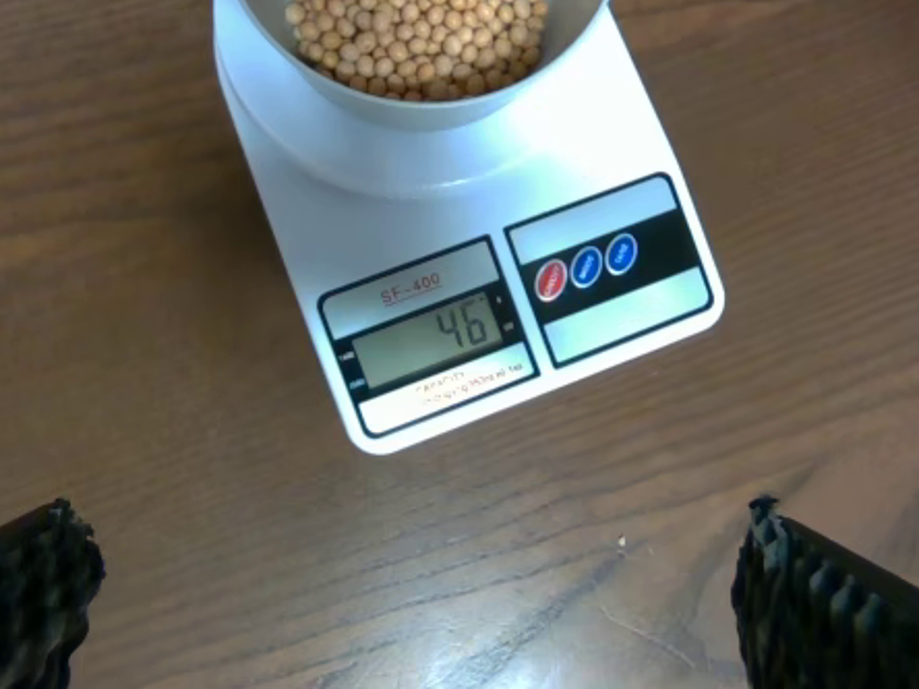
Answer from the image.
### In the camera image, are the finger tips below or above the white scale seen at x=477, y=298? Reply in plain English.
The finger tips appear below the white scale seen at x=477, y=298 in the camera image.

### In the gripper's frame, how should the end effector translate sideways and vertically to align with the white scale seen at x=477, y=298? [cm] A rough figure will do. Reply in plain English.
To line the gripper up with the white scale seen at x=477, y=298 in its own frame, it should move 2 centimetres right and 3 centimetres down.

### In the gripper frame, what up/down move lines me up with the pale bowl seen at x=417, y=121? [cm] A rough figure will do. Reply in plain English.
In the gripper's frame, the vertical correction needed to align with the pale bowl seen at x=417, y=121 is 4 centimetres up.

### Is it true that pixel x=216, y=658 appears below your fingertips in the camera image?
Yes.

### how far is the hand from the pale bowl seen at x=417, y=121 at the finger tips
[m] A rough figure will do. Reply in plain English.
The Euclidean distance from the gripper fingertips to the pale bowl seen at x=417, y=121 is 0.15 metres.

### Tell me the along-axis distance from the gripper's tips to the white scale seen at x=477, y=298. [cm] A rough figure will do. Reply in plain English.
The fingertips would draw level with the white scale seen at x=477, y=298 after a forward move of 16 centimetres.

